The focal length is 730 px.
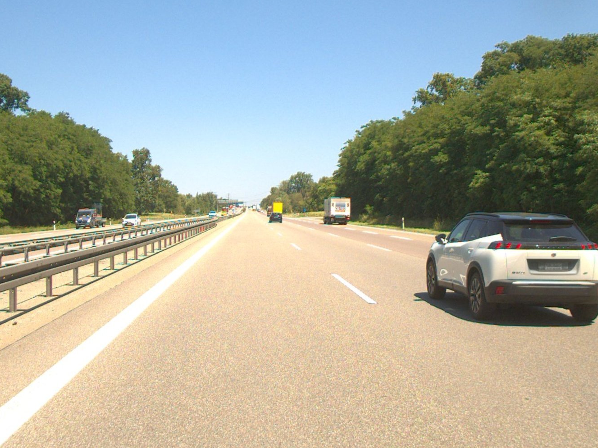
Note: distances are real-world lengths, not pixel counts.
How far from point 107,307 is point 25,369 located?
4474 millimetres

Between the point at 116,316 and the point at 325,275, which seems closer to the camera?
the point at 116,316

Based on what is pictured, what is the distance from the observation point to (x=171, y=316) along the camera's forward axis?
10557 millimetres

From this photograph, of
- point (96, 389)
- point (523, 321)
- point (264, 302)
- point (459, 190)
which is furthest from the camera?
point (459, 190)

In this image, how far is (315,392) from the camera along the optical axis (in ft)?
20.5

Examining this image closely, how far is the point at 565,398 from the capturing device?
6253mm

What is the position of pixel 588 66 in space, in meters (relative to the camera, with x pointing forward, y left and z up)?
(45.62, -17.84, 9.29)

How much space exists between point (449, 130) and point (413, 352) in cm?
6443

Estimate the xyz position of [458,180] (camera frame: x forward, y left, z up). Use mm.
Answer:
(75201, -16342, 4254)

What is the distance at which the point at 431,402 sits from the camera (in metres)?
6.05

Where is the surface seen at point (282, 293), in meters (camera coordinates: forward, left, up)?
(13.83, 0.31, -1.25)

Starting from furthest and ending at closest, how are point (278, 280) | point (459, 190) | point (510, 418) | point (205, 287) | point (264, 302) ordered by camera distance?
point (459, 190) → point (278, 280) → point (205, 287) → point (264, 302) → point (510, 418)

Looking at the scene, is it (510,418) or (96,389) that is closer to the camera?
(510,418)

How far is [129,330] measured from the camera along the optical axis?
9.37 meters

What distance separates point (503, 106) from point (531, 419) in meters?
57.6

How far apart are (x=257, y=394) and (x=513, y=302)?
4.60 m

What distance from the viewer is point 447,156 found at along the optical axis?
69836 millimetres

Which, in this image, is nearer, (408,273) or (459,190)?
(408,273)

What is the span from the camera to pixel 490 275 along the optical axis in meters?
10.4

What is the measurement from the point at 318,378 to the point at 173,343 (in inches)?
93.8

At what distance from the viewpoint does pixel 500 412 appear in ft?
19.1

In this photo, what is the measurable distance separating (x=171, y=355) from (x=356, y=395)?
2.36m

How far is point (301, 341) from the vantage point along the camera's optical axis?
871 cm
